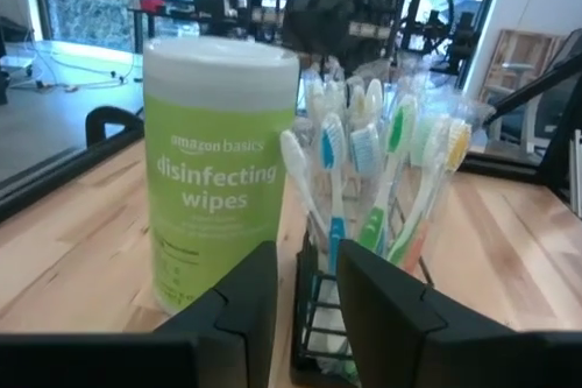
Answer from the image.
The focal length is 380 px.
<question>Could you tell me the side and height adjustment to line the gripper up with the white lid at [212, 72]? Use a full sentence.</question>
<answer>Move the gripper 1.9 inches to the left and 1.7 inches up.</answer>
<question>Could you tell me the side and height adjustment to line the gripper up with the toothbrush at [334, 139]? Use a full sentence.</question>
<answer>Move the gripper 0.9 inches to the right and 0.3 inches up.</answer>
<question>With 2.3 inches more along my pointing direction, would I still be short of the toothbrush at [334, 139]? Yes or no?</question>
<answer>Yes</answer>
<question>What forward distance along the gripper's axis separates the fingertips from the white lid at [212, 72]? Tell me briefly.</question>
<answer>Around 5.1 inches to go.</answer>
